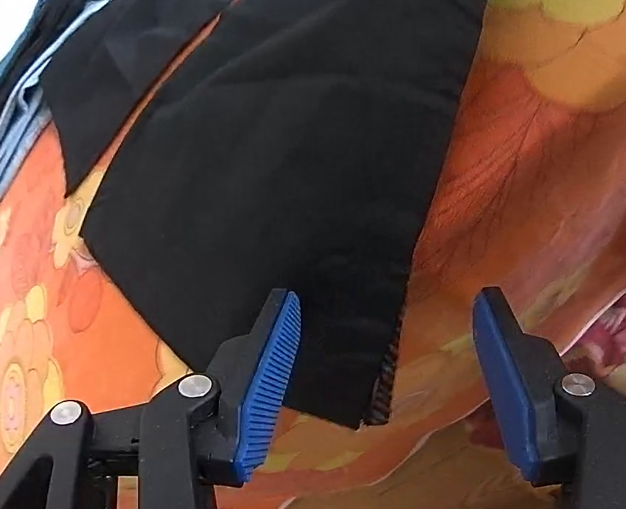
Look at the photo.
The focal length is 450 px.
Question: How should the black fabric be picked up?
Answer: Pinch an edge gently and lift slowly.

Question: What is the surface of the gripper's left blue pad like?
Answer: It is covered in a row of parallel ridges.

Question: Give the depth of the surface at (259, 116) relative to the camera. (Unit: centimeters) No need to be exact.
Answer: approx. 17 centimeters

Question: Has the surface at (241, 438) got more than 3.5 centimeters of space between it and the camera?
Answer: yes

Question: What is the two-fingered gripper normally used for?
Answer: It is used for grasping and picking up objects.

